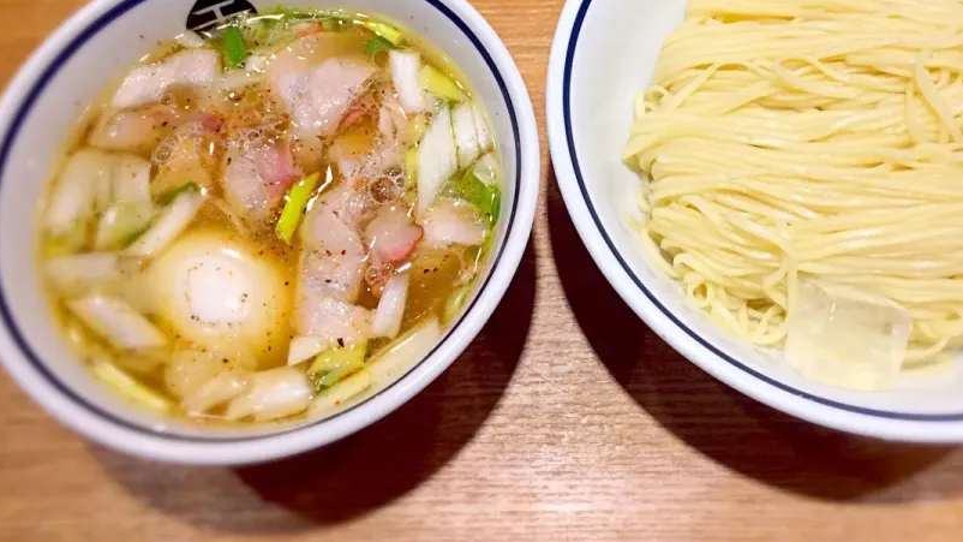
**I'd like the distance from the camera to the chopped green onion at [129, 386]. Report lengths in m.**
Roughly 0.323 m

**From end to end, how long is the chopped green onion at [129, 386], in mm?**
Roughly 25 mm

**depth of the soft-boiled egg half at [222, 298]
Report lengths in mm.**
Roughly 345 mm

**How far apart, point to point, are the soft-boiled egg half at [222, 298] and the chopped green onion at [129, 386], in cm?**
Roughly 3.7 cm

